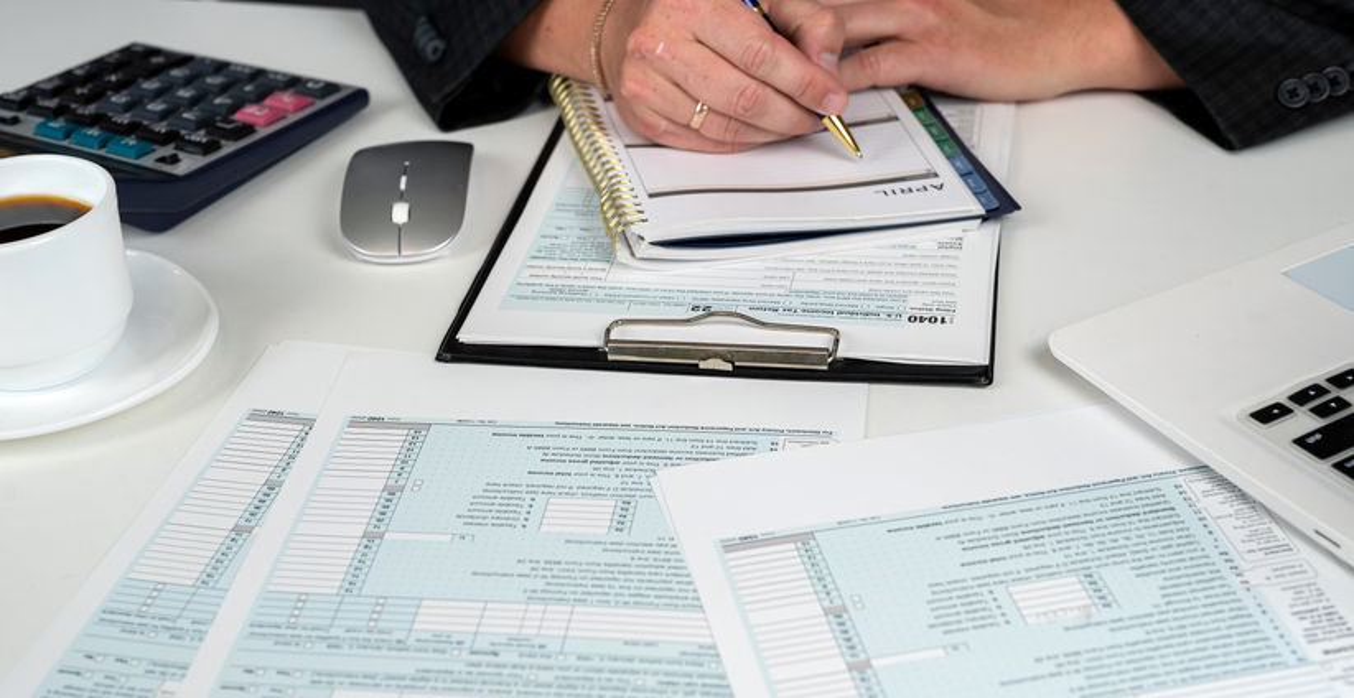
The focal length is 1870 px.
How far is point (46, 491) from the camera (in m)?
0.709
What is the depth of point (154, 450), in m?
0.728
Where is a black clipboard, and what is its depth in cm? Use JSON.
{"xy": [714, 351], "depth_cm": 75.7}
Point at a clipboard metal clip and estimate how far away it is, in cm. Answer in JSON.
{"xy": [722, 349], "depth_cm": 75.7}
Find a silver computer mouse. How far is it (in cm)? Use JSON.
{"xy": [404, 200], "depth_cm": 85.1}
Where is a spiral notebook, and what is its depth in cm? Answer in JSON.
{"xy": [781, 181], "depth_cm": 85.3}
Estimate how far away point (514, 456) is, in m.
0.721
